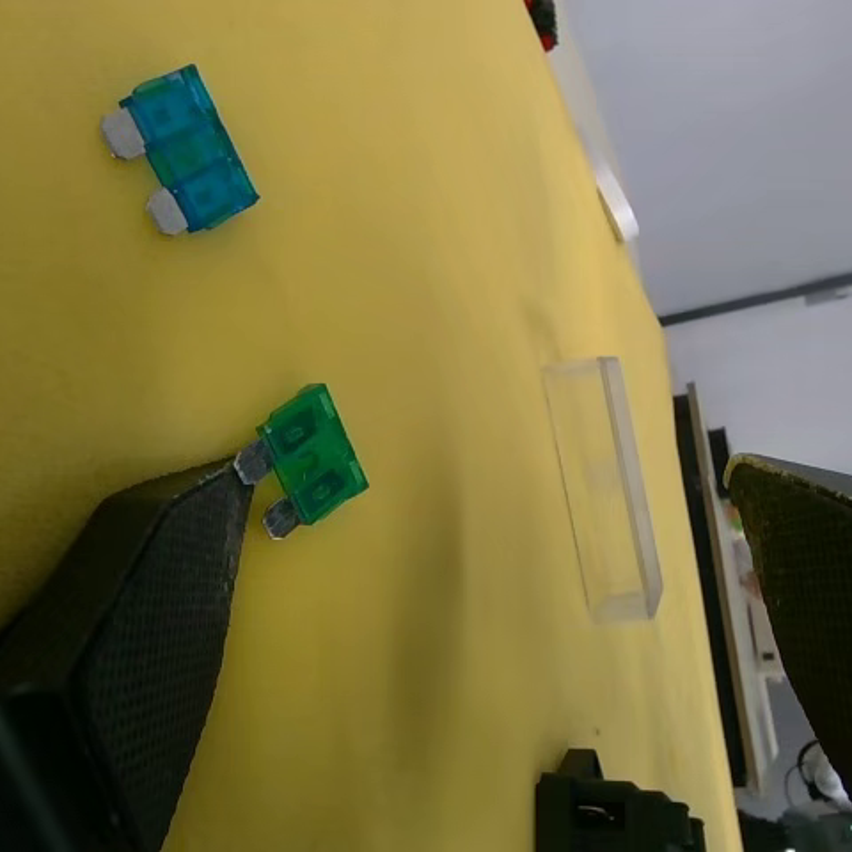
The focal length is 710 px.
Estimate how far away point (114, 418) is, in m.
0.07
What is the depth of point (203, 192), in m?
0.09
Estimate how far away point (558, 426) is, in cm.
24.5
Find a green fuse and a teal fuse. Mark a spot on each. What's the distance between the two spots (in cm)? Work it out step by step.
Green fuse: at (313, 458), depth: about 10.2 cm
Teal fuse: at (185, 151), depth: about 9.0 cm
Offset in the image plane: about 4.3 cm
Depth offset = 10.2 - 9.0 = 1.2 cm
Total distance = sqrt(offset in the image plane^2 + depth offset^2) = sqrt(4.3^2 + 1.2^2) = 4.5 cm
